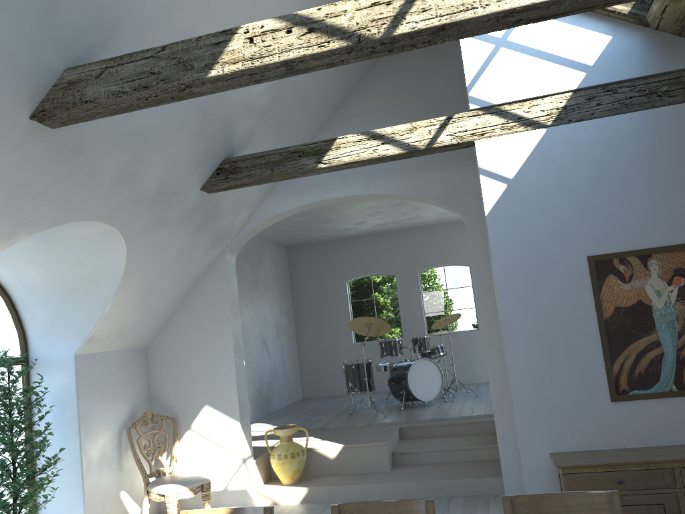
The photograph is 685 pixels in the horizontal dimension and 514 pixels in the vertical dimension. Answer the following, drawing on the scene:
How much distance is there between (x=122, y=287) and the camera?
17.2 feet

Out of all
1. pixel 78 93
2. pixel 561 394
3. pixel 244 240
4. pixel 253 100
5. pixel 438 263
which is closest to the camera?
pixel 78 93

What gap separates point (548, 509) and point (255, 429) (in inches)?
249

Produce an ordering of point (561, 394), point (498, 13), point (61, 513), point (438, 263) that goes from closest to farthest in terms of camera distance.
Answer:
point (498, 13)
point (561, 394)
point (61, 513)
point (438, 263)

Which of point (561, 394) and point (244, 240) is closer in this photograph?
point (561, 394)

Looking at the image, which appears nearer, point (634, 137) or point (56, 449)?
point (634, 137)

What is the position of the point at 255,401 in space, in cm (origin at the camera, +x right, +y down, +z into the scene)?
(-134, 224, 921)

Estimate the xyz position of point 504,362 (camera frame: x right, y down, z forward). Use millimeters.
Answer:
(1536, 998, 5619)

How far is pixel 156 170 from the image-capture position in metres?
4.48

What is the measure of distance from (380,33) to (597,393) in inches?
117

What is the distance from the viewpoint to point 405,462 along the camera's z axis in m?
6.72

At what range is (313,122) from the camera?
5988mm

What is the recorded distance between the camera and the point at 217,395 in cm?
629

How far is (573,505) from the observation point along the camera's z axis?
244 cm

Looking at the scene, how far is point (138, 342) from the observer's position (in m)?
6.29

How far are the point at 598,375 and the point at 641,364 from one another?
0.30 metres

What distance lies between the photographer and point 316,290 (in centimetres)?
1149

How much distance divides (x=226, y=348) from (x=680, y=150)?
4.54 metres

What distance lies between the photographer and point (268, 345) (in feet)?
33.0

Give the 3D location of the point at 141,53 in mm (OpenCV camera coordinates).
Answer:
(-1049, -1063, 3095)

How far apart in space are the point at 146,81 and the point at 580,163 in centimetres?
309

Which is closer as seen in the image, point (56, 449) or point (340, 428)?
point (56, 449)

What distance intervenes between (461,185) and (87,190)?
11.3ft
